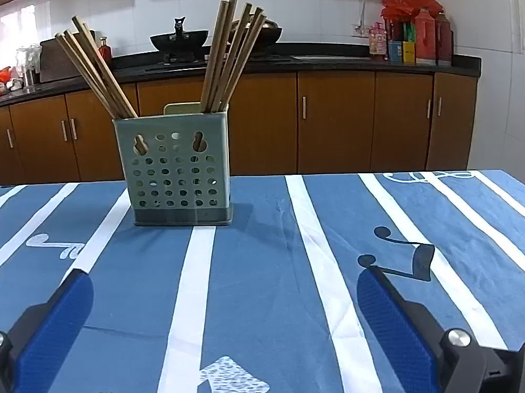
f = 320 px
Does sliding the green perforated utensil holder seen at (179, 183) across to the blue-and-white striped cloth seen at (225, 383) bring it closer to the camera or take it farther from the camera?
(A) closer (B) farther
(A) closer
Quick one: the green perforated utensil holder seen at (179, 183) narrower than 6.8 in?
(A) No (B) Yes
(B) Yes
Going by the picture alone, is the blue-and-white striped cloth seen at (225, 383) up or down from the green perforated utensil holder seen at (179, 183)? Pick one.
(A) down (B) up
(A) down
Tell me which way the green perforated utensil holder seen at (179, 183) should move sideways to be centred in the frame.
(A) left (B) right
(B) right
